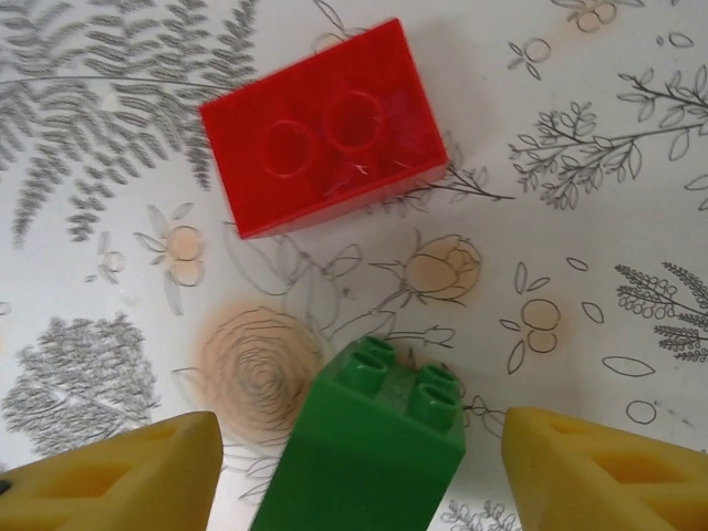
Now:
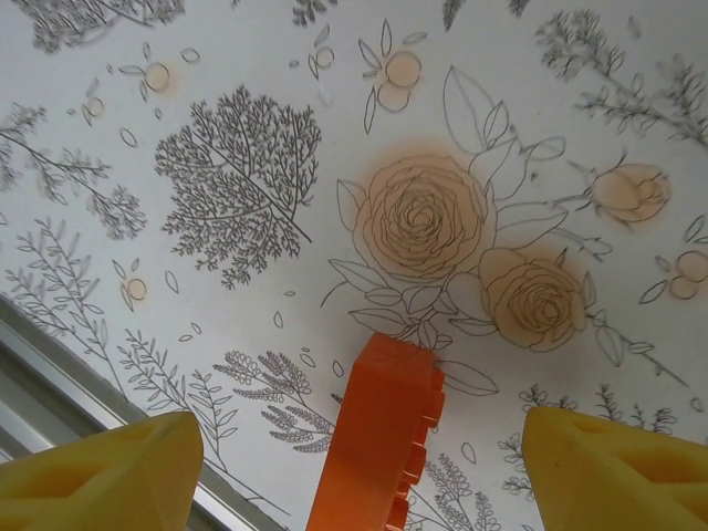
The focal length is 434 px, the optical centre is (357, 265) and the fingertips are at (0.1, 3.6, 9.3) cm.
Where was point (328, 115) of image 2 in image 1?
[139, 313]
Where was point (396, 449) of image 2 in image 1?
out of view
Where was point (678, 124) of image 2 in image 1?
[451, 186]
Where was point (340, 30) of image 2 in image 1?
[117, 231]
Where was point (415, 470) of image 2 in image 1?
out of view
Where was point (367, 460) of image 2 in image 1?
out of view
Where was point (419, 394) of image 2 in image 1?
out of view
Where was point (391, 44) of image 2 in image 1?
[166, 225]
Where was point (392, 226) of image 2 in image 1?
[240, 395]
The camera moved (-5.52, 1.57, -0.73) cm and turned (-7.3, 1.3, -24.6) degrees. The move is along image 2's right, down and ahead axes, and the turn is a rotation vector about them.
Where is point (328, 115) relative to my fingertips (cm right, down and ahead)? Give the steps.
Same point in image 1: (139, 313)
Lens distortion: small
Without the rotation = (139, 313) rotated by (7.3, -1.3, 24.6) degrees = (137, 160)
Disparity in x = 137 − 328 = -191 px
Pixels from centre = 137 − 357 = -220 px
Depth = (focal length × move right − pixels from centre × move ahead) ÷ disparity = (434 × (-5.52) − (-220) × (-0.73)) ÷ (-191) = (-2395.68 − 160.6) ÷ (-191) = -2556.28 ÷ (-191) = 13.4 cm
Right of the camera = (x − centre x) × depth ÷ focal length = (328 − 357) × 13.4 ÷ 434 = -0.9 cm
Down from the camera = (y − centre y) × depth ÷ focal length = (115 − 265) × 13.4 ÷ 434 = -4.6 cm
Offset = (right, down, depth) − fingertips = (-0.9, -4.6, 13.4) − (0.1, 3.6, 9.3) = (-1.0, -8.2, 4.1) cm
Between the fingers? no
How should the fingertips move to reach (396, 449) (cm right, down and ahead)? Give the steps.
Same point in image 1: out of view, so can't triangulate
Depth ≈ 10.2 cm
Right of the camera = (x − centre x) × depth ÷ focal length = (396 − 357) × 10.2 ÷ 434 = 0.9 cm
Down from the camera = (y − centre y) × depth ÷ focal length = (449 − 265) × 10.2 ÷ 434 = 4.3 cm
Offset = (right, down, depth) − fingertips = (0.9, 4.3, 10.2) − (0.1, 3.6, 9.3) = (0.8, 0.7, 0.9) cm
Between the fingers? maybe
